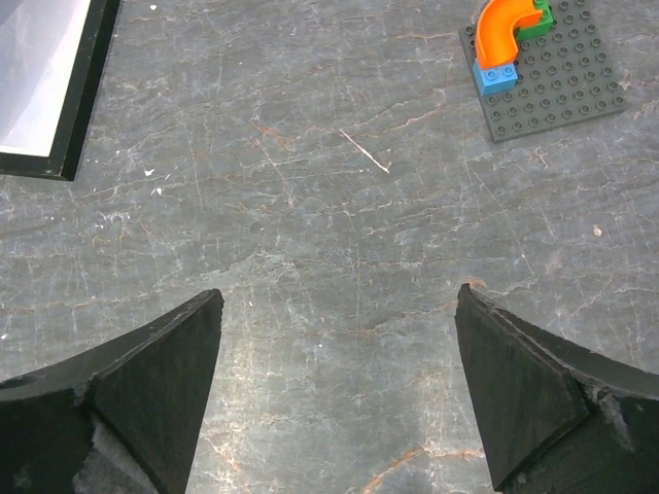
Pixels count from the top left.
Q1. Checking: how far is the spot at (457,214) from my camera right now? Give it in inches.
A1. It's about 16.6 in away.

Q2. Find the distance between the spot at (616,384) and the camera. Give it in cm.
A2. 7.1 cm.

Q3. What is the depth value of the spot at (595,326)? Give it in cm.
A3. Somewhere near 38.6 cm.

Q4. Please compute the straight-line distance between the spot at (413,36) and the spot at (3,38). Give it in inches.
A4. The distance is about 18.9 in.

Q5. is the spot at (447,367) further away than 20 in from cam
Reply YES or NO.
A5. NO.

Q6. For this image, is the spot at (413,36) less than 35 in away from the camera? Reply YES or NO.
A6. YES.

